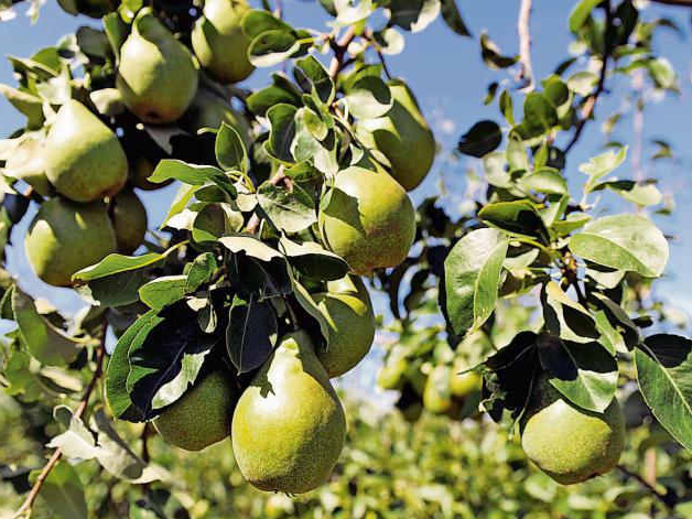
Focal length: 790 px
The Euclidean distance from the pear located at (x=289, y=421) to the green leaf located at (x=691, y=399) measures 23.0 centimetres.
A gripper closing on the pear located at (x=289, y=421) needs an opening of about 5.9 centimetres.
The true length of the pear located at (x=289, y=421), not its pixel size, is 8.4 centimetres.
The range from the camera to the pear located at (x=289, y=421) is 40.7 centimetres.
